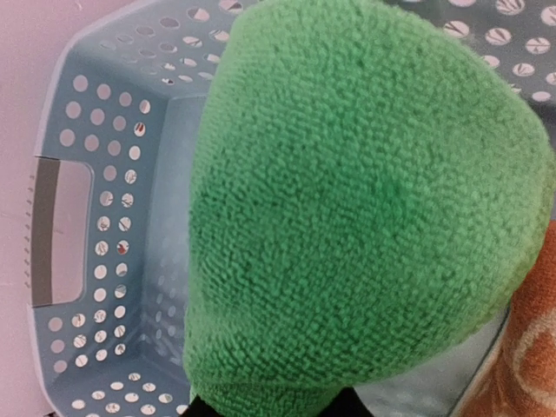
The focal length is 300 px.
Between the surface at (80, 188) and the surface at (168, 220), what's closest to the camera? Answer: the surface at (80, 188)
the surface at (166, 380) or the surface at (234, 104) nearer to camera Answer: the surface at (234, 104)
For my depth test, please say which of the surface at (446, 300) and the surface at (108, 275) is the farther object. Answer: the surface at (108, 275)
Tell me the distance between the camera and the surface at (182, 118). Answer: roughly 17.7 cm
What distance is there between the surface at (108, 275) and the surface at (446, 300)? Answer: roughly 17.5 cm
